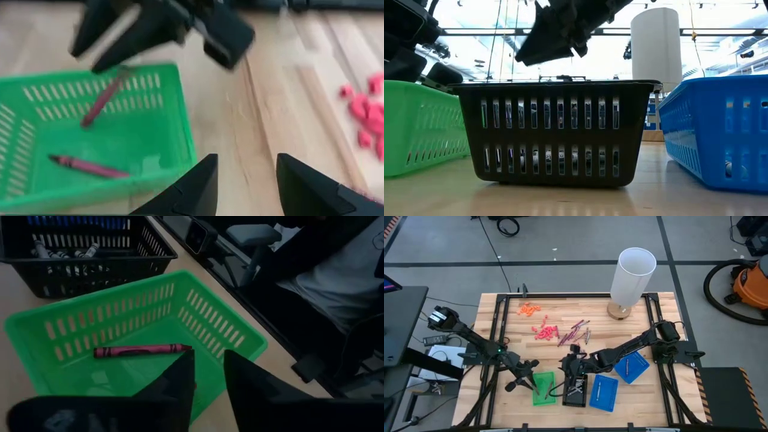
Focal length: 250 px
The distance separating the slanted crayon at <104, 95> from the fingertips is 0.188 m.
